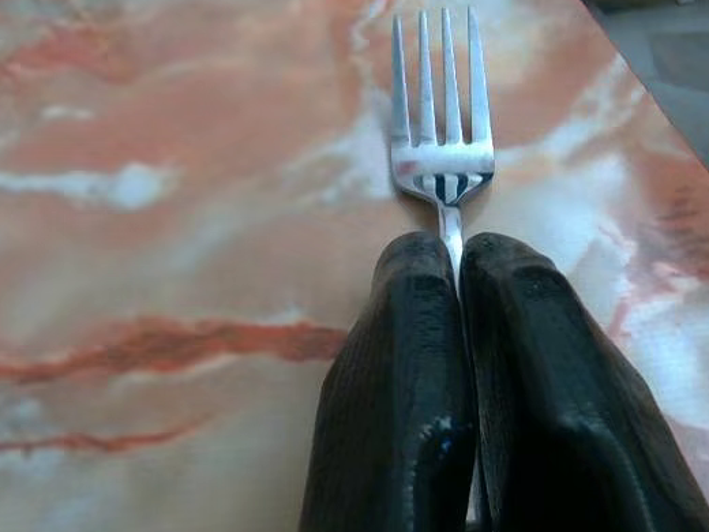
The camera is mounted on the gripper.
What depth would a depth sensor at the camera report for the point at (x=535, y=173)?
12.2 centimetres

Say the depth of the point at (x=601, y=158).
12.2 centimetres

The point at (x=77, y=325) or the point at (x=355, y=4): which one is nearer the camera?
the point at (x=77, y=325)

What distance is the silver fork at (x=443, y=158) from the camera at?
13.0 centimetres

